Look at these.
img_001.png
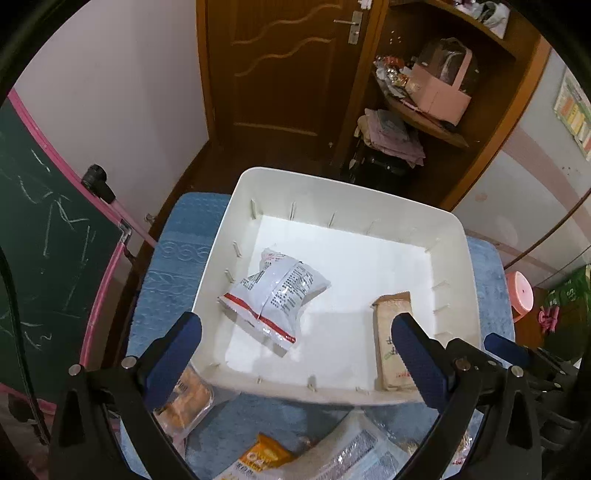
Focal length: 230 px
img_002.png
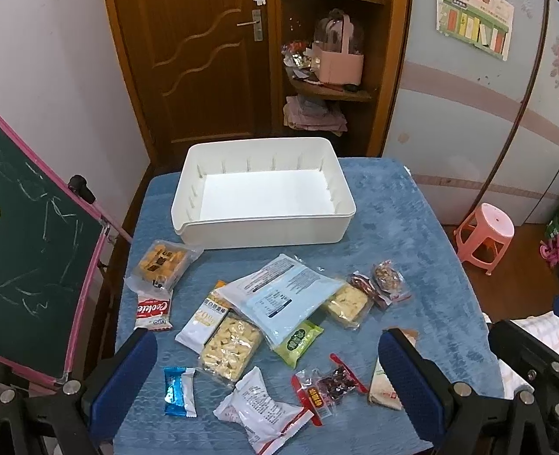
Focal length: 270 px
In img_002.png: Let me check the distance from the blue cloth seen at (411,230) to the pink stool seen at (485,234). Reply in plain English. Around 97.9 centimeters.
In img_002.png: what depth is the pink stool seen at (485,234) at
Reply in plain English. About 109.9 centimeters from the camera.
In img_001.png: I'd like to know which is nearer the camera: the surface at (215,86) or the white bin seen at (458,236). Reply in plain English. The nearer one is the white bin seen at (458,236).
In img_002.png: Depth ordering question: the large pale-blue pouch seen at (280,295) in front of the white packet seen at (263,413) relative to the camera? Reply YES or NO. NO.
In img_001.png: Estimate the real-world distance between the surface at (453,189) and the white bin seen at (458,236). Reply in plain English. About 53.4 centimeters, straight-line.
